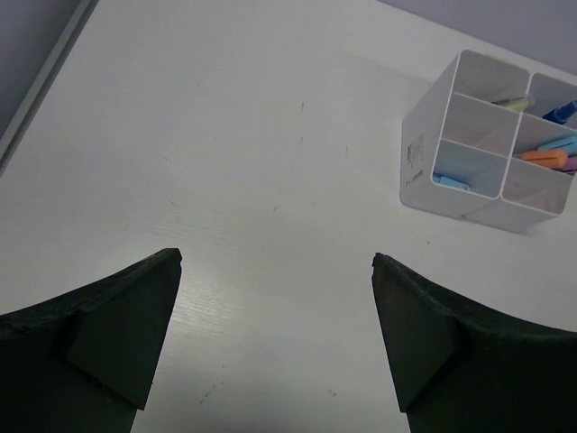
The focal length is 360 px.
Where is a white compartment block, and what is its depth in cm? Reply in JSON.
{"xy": [527, 194], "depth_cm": 48.7}
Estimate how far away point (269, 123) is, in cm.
46.2
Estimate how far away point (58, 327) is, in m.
0.072
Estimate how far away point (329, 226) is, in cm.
43.3
